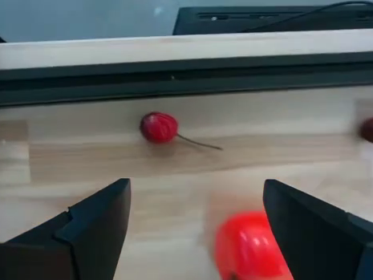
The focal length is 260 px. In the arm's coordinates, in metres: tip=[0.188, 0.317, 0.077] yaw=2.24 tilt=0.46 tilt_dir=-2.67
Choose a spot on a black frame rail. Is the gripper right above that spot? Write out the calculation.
Black frame rail: at (180, 74)
Going straight down, the gripper lands at: (180, 183)
Error right in the image ≈ -0.001 m
Error up in the image ≈ 0.067 m
Image right, in the arm's axes = (cos(yaw), sin(yaw)) = (cos(2.24), sin(2.24)) = (-0.620, 0.784)
Image up, in the arm's axes = (-sin(yaw), cos(yaw)) = (-0.784, -0.620)
Move = error right · image right + error up · image up = -0.001 · (-0.620, 0.784) + 0.067 · (-0.784, -0.620) = (-0.052, -0.042) m
Target = tip + move = (0.188, 0.317) + (-0.052, -0.042) = (0.136, 0.275) m
Length of the move = √((-0.052)² + (-0.042)²) = 0.067 m
Lined up (within 0.02 m)? 0.067 ≥ 0.02, so no
